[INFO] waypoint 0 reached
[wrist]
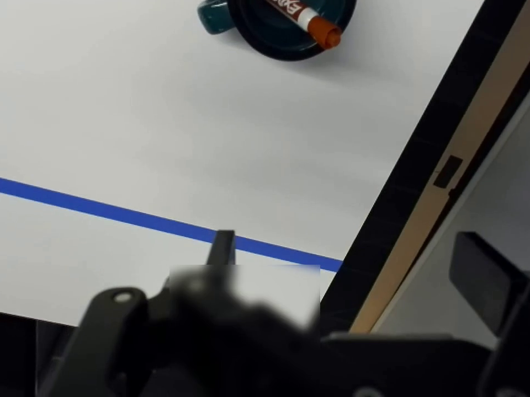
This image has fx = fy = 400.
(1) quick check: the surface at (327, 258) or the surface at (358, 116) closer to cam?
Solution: The surface at (358, 116)
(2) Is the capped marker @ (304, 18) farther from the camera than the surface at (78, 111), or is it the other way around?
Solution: The surface at (78, 111)
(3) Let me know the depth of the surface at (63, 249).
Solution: 568 mm
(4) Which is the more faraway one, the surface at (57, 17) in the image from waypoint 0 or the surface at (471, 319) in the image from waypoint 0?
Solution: The surface at (471, 319) in the image from waypoint 0
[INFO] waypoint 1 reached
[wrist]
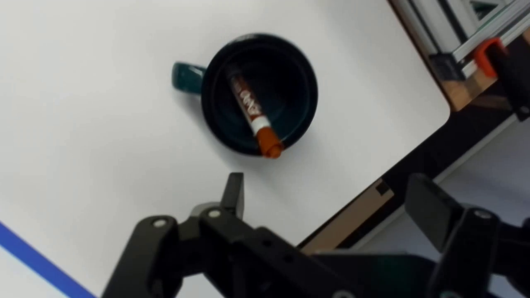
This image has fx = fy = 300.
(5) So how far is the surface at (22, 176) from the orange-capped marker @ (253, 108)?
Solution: 274 mm
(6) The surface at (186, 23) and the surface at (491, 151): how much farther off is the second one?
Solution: 962 mm
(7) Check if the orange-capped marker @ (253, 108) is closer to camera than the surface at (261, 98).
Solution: Yes
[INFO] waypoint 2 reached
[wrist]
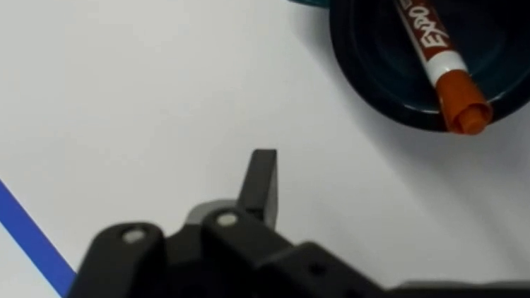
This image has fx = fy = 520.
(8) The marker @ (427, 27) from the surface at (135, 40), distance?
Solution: 199 mm
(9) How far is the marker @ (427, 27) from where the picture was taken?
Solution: 230 mm
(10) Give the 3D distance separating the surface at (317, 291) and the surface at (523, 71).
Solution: 170 mm
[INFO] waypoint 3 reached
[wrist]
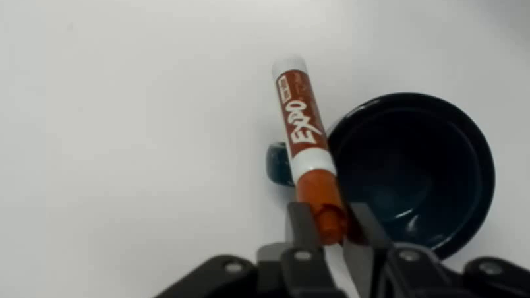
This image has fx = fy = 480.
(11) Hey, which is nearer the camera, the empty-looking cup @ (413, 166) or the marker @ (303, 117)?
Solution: The marker
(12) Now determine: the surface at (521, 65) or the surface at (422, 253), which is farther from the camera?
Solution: The surface at (521, 65)
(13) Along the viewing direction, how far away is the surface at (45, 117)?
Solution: 383 mm
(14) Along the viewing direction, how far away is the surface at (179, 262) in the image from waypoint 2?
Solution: 115 mm
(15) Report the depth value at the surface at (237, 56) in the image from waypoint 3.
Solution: 374 mm
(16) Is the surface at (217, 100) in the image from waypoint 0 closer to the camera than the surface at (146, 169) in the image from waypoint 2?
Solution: No
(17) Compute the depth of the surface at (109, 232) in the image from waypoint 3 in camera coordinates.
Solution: 387 mm
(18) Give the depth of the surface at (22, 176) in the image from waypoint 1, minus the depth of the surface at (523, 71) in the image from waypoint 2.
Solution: 127 mm
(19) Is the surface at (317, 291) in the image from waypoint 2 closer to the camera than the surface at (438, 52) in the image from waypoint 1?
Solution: Yes
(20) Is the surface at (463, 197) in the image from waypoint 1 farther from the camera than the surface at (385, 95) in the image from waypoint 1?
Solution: Yes
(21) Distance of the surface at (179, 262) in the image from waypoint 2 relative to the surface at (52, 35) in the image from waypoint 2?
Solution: 297 mm
